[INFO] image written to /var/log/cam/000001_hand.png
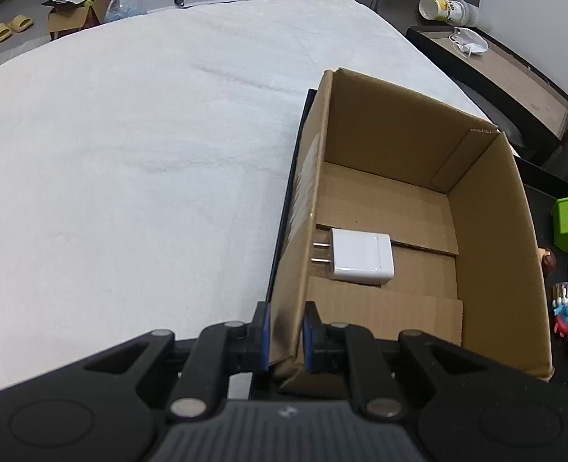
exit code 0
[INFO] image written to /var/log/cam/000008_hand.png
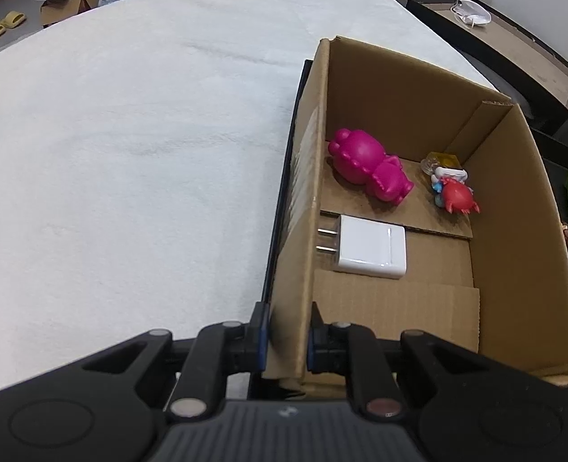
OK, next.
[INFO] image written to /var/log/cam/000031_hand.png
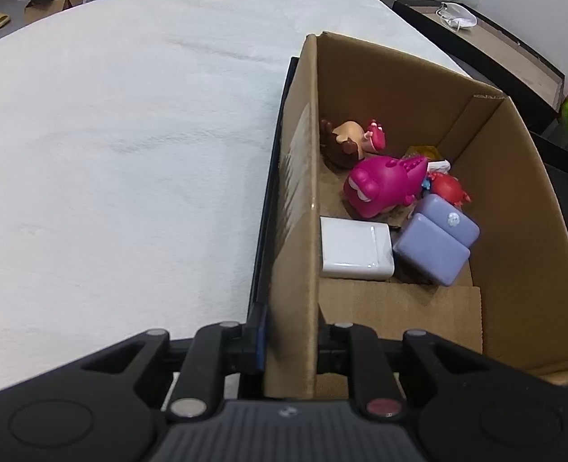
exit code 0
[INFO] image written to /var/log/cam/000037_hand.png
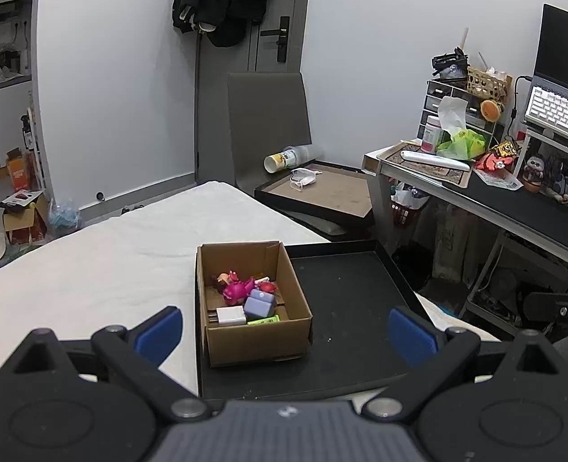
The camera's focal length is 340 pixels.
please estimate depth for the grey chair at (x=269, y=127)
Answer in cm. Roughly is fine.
The camera is 116 centimetres from the grey chair at (x=269, y=127).
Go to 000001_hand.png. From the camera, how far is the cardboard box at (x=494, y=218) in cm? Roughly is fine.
It's about 22 centimetres away.
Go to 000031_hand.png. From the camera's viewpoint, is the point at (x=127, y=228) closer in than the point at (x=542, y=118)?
Yes.
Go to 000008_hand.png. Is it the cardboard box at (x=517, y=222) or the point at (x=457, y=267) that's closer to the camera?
The cardboard box at (x=517, y=222), by the look of it.
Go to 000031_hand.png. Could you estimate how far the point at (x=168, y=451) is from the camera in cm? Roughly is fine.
The depth is 5 centimetres.
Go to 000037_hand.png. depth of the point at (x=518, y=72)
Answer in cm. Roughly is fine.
That's 69 centimetres.
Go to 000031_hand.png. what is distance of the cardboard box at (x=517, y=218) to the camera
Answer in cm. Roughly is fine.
The depth is 18 centimetres.
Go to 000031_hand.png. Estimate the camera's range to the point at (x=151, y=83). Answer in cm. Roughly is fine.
About 27 centimetres.
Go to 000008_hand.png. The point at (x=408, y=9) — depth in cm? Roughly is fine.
46 centimetres, roughly.
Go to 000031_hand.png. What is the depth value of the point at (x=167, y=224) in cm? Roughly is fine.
21 centimetres.
